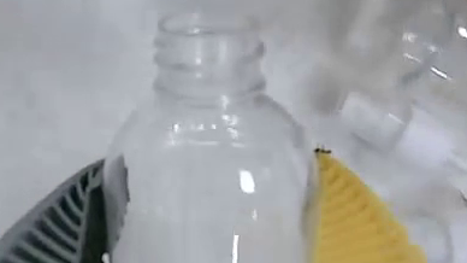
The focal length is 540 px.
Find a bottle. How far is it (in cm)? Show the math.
Pixel: (210, 173)
Edges: (104, 187), (307, 187)
Apparent span = 307 − 104 = 203 px
Actual span ≈ 4.1 cm
Depth = focal length × actual span / apparent span = 540 × 4.1 / 203 = 10.9 cm
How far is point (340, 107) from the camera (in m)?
0.216
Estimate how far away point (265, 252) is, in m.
0.103
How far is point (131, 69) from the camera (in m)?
0.214
